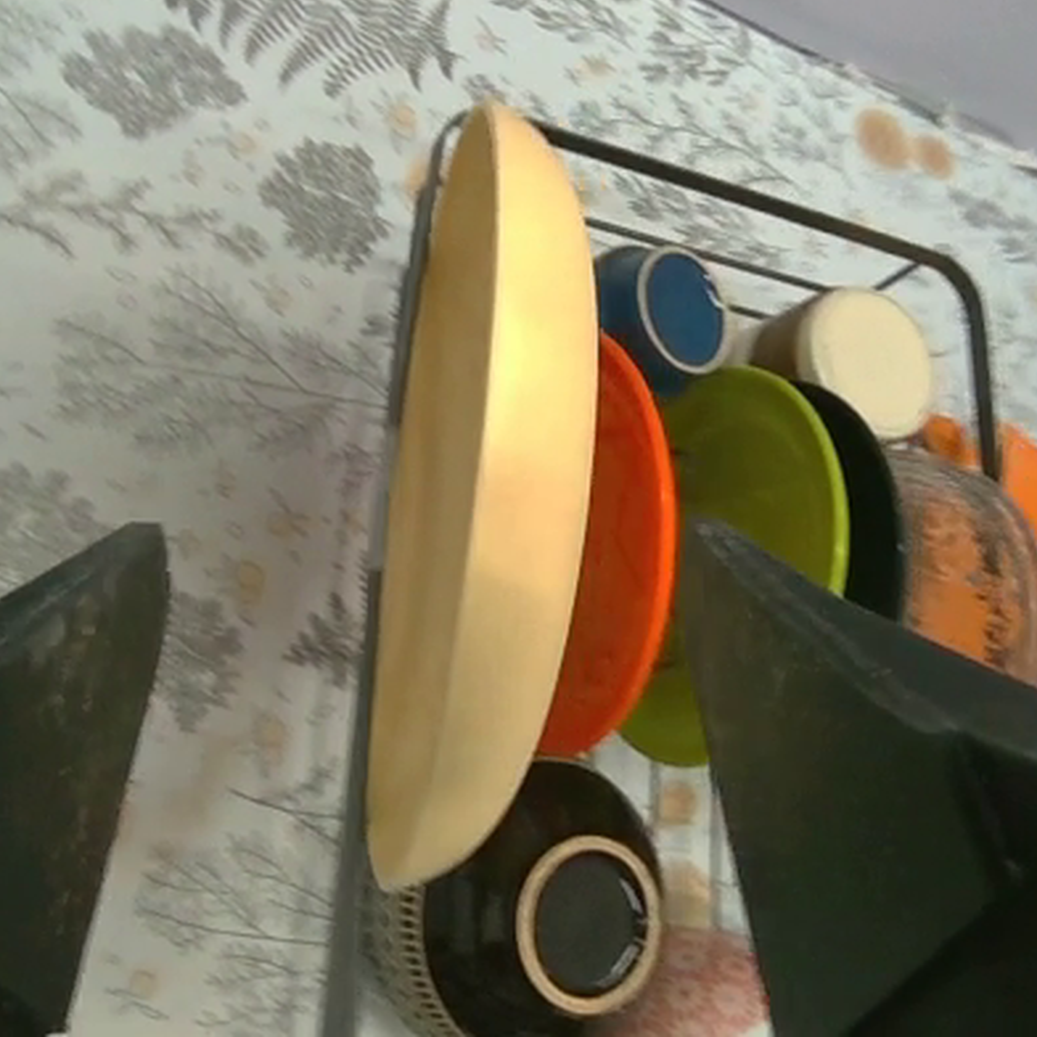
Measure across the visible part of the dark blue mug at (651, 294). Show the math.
True size ≈ 5.8 cm
Opposite edges: (613, 248), (713, 369)
Size in pixels = √((713 − 613)² + (369 − 248)²) = 157 px
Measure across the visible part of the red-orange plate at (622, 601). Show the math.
True size ≈ 10.7 cm
Opposite edges: (594, 743), (647, 390)
Size in pixels = √((647 − 594)² + (743 − 390)²) = 357 px
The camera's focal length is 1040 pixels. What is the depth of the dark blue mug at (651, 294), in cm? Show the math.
Distance = focal length × true size / size in pixels = 1040 × 5.8 / 157 = 38.4 cm
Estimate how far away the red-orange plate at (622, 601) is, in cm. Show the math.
Distance = focal length × true size / size in pixels = 1040 × 10.7 / 357 = 31.2 cm
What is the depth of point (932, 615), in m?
0.333
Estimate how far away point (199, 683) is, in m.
0.389
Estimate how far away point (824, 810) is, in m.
0.095
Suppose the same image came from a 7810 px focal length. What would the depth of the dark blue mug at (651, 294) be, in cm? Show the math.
Distance = focal length × true size / size in pixels = 7810 × 5.8 / 157 = 288.5 cm
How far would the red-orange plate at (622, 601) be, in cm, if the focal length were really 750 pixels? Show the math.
Distance = focal length × true size / size in pixels = 750 × 10.7 / 357 = 22.5 cm
